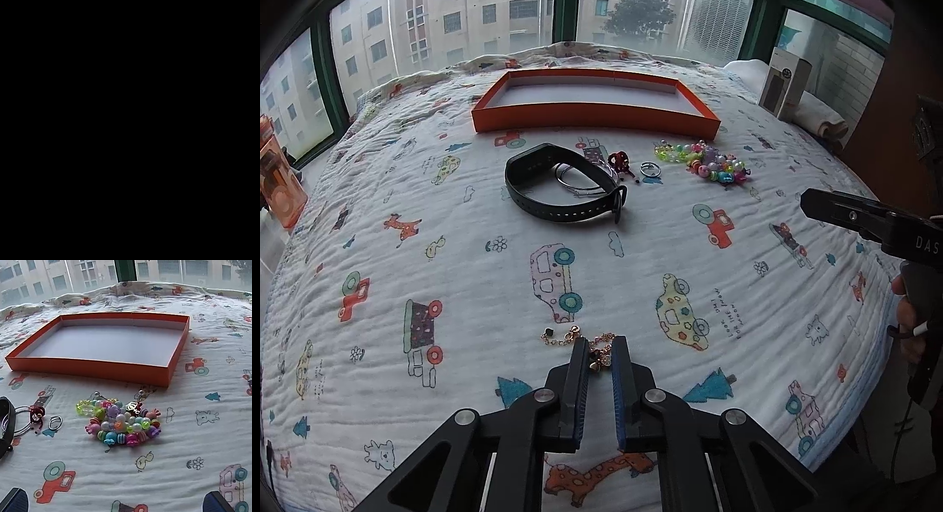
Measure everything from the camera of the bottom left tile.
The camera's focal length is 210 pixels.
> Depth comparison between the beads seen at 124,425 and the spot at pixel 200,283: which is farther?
The spot at pixel 200,283 is the farther one.
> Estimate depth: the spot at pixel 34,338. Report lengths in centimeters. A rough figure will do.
Somewhere near 42 centimeters.
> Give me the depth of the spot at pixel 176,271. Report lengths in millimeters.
It's about 583 millimeters away.
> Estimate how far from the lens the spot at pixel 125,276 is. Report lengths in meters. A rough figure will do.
That's 0.58 meters.
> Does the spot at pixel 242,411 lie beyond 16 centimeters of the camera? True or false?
True.
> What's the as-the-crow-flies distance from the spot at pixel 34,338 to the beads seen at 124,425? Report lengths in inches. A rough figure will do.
It's about 13 inches.
